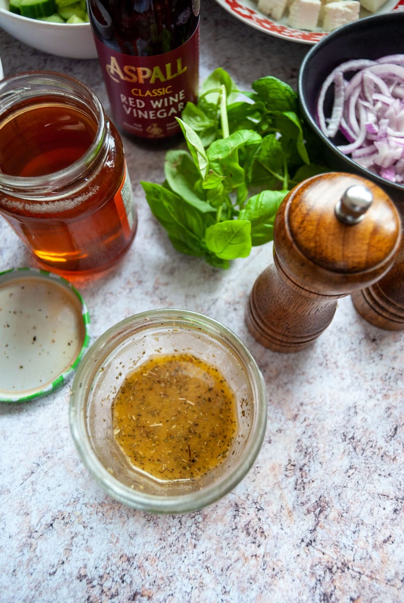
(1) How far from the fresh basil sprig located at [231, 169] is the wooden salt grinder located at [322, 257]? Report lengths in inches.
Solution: Best guess: 3.6 inches.
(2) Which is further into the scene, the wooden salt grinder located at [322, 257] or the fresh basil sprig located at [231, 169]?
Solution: The fresh basil sprig, it's more distant.
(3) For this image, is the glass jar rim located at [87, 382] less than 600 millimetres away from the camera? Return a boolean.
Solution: True
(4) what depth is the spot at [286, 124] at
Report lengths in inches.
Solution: That's 14.9 inches.
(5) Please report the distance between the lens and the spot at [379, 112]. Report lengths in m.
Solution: Its depth is about 0.402 metres.
